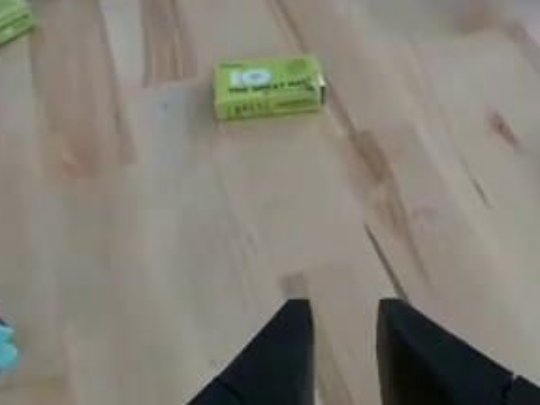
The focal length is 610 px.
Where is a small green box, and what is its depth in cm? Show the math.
Pixel: (268, 87)
Endpoints: (215, 92), (322, 82)
Apparent size = √((322 − 215)² + (92 − 82)²) = 107 px
Actual size ≈ 5.2 cm
Depth = focal length × actual size ÷ apparent size = 610 × 5.2 ÷ 107 = 29.6 cm
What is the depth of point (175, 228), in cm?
26.7
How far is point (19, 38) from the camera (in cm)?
33.7
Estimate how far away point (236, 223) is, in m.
0.27
